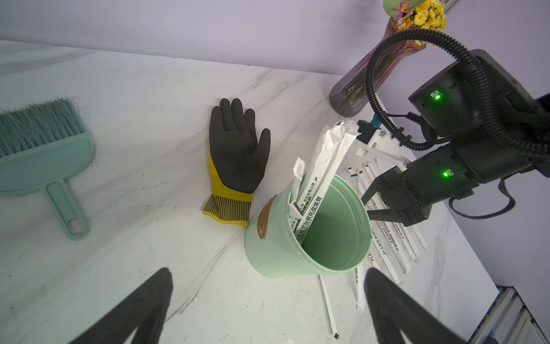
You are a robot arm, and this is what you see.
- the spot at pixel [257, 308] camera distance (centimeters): 28.0
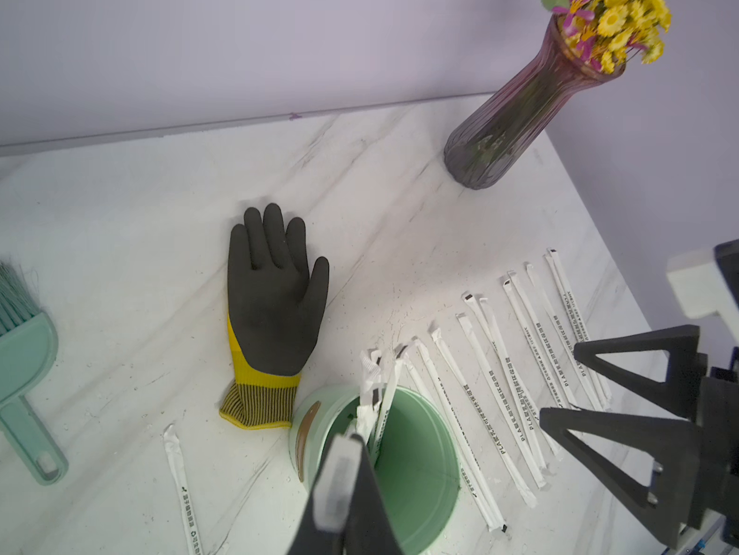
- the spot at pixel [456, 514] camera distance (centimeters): 38.0
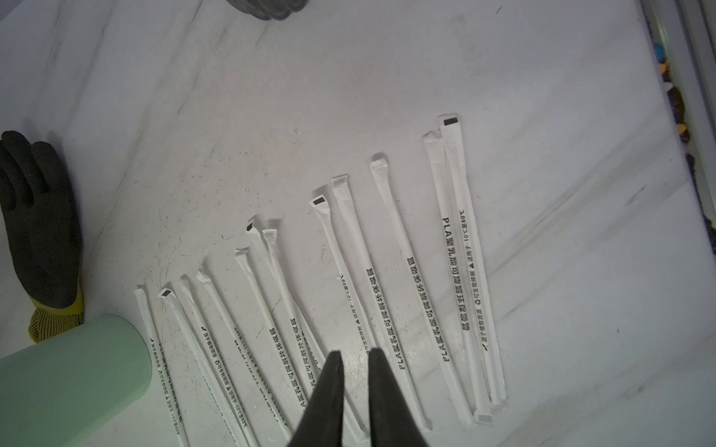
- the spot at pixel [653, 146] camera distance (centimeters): 18.4
